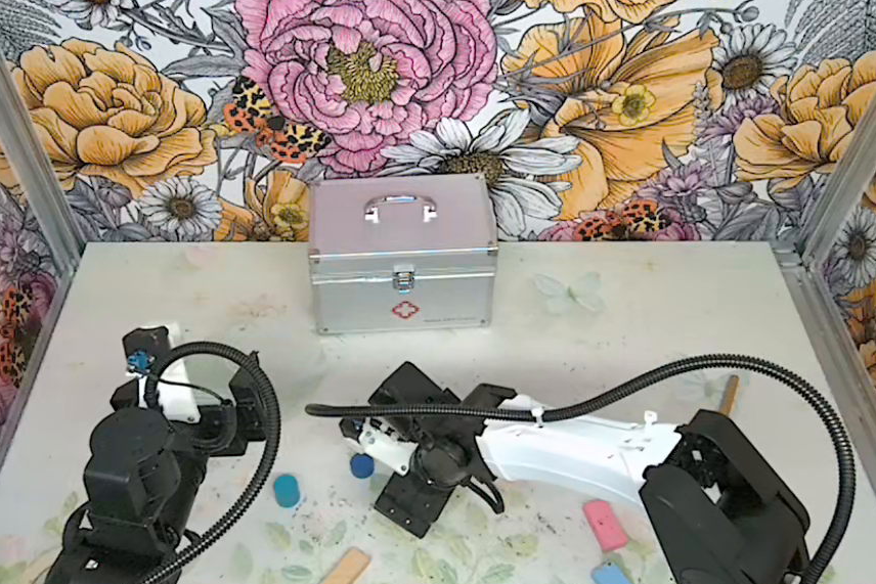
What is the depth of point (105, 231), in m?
1.245
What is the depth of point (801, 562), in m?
0.567
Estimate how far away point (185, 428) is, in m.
0.675
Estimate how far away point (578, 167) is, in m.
1.162
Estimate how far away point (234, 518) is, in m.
0.546
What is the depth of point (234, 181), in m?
1.161
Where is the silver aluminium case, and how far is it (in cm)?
(397, 257), 103.5 cm
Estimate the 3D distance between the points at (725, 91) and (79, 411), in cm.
97.1
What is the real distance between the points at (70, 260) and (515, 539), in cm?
82.2
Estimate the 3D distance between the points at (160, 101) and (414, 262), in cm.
41.2
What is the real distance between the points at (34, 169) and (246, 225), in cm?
31.0
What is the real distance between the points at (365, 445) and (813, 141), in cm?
79.5
